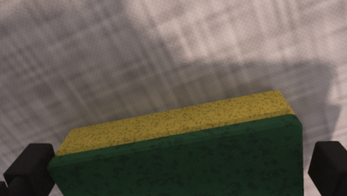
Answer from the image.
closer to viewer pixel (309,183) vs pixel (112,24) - Pixel (112,24).
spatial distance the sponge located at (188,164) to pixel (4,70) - 83 mm.
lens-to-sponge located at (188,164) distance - 96 mm.
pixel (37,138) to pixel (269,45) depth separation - 26 mm.
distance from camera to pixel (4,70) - 109 mm.
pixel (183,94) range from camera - 110 mm.
